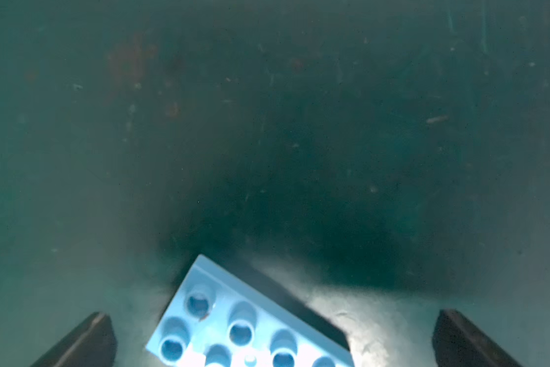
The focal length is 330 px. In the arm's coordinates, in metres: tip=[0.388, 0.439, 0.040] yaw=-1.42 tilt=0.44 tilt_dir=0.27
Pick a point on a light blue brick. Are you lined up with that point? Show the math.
Light blue brick: pixel (251, 358)
Spot straight below the gripper: (267, 317)
Offset right in the image ~ -0.005 m
Offset up in the image ~ -0.012 m
Image right, in the arm's axes = (cos(yaw), sin(yaw)) = (cos(-1.42), sin(-1.42)) = (0.150, -0.989)
Image up, in the arm's axes = (-sin(yaw), cos(yaw)) = (0.989, 0.150)
Move = offset right * image right + offset up * image up = -0.005 * (0.150, -0.989) + (-0.012) * (0.989, 0.150) = (-0.013, 0.003) m
New position = tip + move = (0.388, 0.439) + (-0.013, 0.003) = (0.375, 0.442) m
Length of the move = sqrt((-0.013)**2 + 0.003**2) = 0.013 m
Lined up (within 0.02 m)? 0.013 < 0.02, so yes
